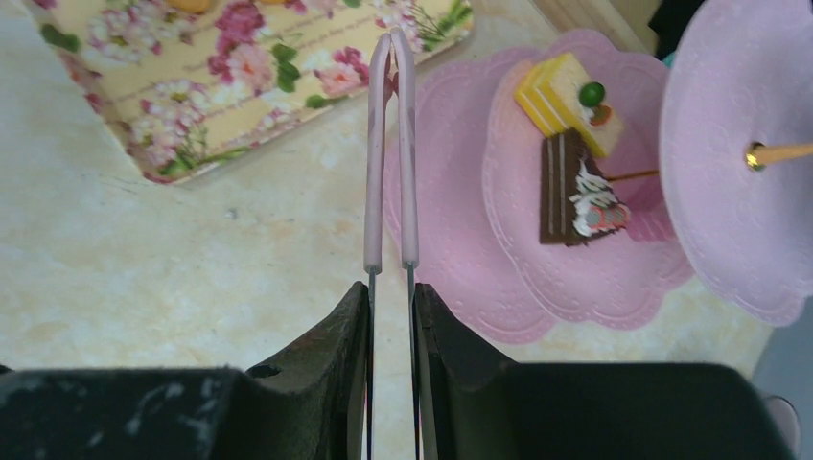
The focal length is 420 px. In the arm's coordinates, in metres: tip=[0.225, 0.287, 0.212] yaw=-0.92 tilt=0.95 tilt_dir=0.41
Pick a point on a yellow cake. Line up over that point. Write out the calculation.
Yellow cake: pixel (545, 95)
Spot straight below the gripper: (321, 268)
Offset right in the image ≈ 0.111 m
Offset up in the image ≈ 0.106 m
Image right, in the arm's axes = (cos(yaw), sin(yaw)) = (cos(-0.92), sin(-0.92)) = (0.606, -0.796)
Image up, in the arm's axes = (-sin(yaw), cos(yaw)) = (0.796, 0.606)
Move = offset right * image right + offset up * image up = 0.111 * (0.606, -0.796) + 0.106 * (0.796, 0.606) = (0.152, -0.024) m
New position = tip + move = (0.225, 0.287) + (0.152, -0.024) = (0.377, 0.263) m
Length of the move = sqrt(0.152^2 + (-0.024)^2) = 0.154 m
Lined up to begin with (within 0.02 m)? 0.154 >= 0.02, so no
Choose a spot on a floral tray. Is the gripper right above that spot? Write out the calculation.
Floral tray: pixel (204, 81)
Spot straight below the gripper: (321, 268)
Offset right in the image ≈ -0.088 m
Offset up in the image ≈ 0.136 m
Image right, in the arm's axes = (cos(yaw), sin(yaw)) = (cos(-0.92), sin(-0.92)) = (0.606, -0.796)
Image up, in the arm's axes = (-sin(yaw), cos(yaw)) = (0.796, 0.606)
Move = offset right * image right + offset up * image up = -0.088 * (0.606, -0.796) + 0.136 * (0.796, 0.606) = (0.055, 0.152) m
New position = tip + move = (0.225, 0.287) + (0.055, 0.152) = (0.280, 0.439) m
Length of the move = sqrt(0.055^2 + 0.152^2) = 0.162 m
Lined up (within 0.02 m)? 0.162 >= 0.02, so no
